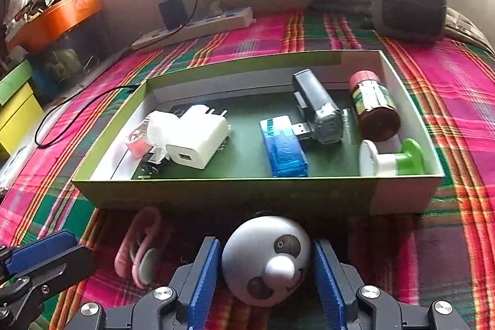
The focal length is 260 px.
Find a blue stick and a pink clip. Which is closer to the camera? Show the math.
Blue stick: at (283, 150), depth ≈ 15.8 cm
Pink clip: at (140, 247), depth ≈ 13.0 cm
Compare the depths: 13.0 < 15.8
Closer: pink clip
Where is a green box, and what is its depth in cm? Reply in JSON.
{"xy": [256, 187], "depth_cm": 12.5}
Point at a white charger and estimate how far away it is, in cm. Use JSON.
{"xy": [198, 144], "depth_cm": 17.0}
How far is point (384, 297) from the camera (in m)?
0.072
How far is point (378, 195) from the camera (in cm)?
12.0
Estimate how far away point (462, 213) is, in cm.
12.3
